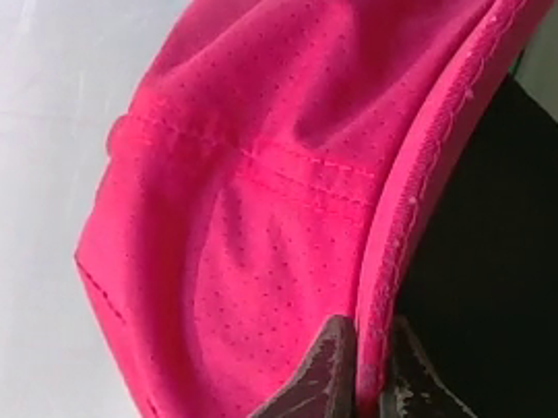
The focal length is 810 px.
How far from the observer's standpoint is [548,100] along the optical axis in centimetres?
46.0

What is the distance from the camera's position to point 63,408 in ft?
2.33

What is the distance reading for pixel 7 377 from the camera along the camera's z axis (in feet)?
2.27

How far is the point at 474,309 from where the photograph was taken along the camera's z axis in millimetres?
197

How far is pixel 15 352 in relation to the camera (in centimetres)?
69.2

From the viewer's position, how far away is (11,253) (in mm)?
678

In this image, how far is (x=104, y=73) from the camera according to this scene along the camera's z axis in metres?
0.68

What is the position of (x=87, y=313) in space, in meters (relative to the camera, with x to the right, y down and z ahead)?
(-0.157, 0.088, 0.703)

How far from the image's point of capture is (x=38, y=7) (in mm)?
653

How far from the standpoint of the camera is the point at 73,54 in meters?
0.67
